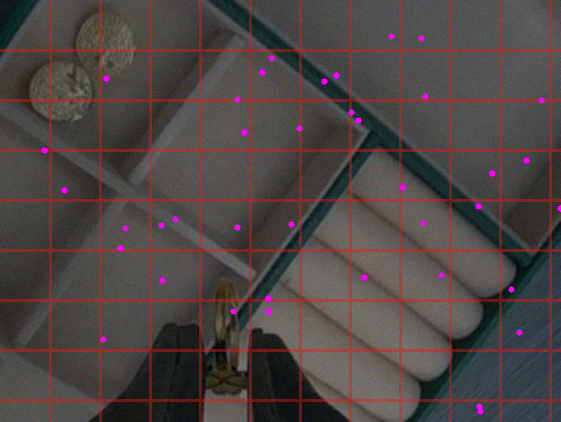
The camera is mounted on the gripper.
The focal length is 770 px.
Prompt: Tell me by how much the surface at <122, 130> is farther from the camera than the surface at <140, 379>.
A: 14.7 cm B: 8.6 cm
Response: B

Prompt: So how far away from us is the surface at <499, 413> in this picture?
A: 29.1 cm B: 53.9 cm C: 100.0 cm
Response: A

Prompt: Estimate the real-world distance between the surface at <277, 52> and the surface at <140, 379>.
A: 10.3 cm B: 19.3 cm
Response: A

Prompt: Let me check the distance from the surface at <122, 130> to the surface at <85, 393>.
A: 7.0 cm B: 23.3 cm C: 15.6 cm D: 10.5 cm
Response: A

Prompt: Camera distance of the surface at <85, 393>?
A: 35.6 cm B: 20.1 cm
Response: B

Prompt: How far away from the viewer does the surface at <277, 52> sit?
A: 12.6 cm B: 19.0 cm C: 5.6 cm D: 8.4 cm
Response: B

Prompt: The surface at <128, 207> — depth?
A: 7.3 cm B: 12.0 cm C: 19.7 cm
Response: C

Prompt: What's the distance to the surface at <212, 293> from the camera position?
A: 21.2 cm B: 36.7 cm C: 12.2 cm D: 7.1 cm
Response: A

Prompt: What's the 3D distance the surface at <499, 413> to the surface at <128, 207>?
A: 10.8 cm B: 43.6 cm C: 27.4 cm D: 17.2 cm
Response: D

